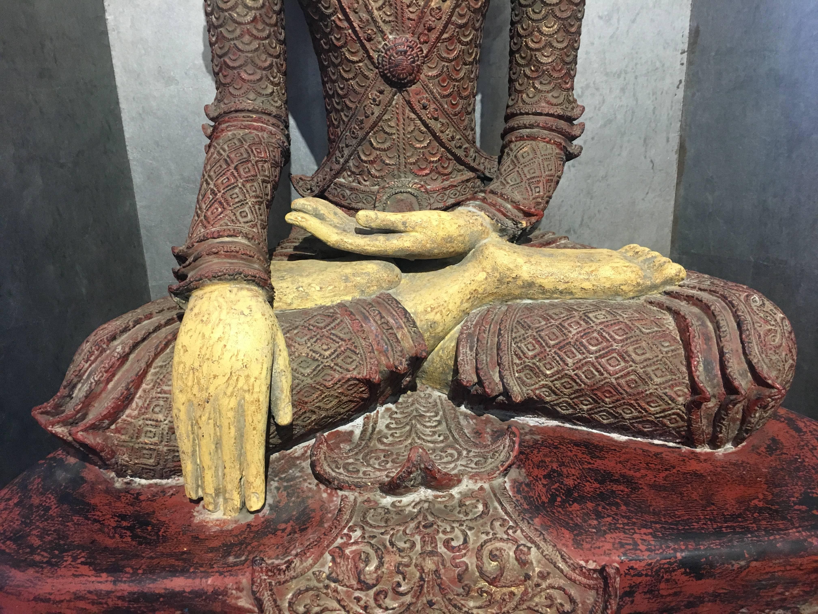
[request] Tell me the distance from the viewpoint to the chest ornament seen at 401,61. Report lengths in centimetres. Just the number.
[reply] 88.4
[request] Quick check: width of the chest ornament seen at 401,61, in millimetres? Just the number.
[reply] 54
